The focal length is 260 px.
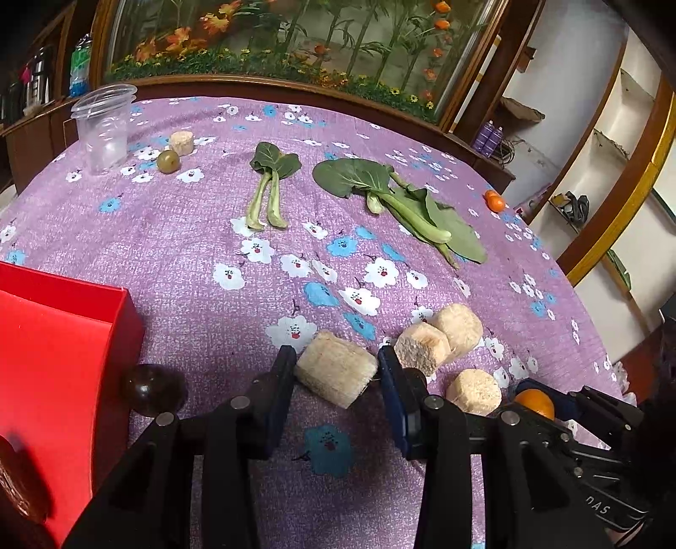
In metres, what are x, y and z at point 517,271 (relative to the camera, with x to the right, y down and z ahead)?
(0.247, -0.018, 0.293)

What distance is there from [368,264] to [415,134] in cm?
130.0

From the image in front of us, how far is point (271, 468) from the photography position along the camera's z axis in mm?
89

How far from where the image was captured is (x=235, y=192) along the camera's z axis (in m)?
0.20

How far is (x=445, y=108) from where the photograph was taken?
1.09 meters

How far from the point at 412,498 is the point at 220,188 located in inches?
10.13

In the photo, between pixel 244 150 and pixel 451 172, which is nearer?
pixel 244 150

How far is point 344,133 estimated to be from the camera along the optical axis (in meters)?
0.41

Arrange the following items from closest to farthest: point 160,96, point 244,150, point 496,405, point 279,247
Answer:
1. point 496,405
2. point 279,247
3. point 244,150
4. point 160,96

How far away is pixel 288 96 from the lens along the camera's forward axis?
88.0 cm

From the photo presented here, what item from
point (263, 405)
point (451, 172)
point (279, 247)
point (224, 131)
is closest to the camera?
point (263, 405)

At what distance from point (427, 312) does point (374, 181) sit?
16.0 cm

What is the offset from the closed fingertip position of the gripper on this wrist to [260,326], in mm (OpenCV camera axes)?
(-41, -13, 3)

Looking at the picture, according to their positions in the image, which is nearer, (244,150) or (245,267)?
(245,267)

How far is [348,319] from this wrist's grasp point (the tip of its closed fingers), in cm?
2.3

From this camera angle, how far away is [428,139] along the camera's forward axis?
1.19 m

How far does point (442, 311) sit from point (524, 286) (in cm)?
22.0

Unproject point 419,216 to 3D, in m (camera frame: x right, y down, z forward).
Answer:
(0.087, -0.071, 0.257)

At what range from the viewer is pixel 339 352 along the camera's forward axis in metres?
0.11

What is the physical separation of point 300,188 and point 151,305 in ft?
0.56

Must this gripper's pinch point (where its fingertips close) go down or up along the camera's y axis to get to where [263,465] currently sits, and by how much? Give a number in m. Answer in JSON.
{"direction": "down", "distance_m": 0.044}

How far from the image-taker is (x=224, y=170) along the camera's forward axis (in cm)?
21.7

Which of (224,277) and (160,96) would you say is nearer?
(224,277)

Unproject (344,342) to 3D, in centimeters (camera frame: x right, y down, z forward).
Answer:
(0.4, 2.7, 11.9)

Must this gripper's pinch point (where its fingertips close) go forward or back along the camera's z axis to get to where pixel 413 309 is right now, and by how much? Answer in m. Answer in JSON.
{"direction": "forward", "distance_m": 0.047}

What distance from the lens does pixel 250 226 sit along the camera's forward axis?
0.18m

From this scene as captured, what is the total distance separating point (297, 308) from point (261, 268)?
0.04 m
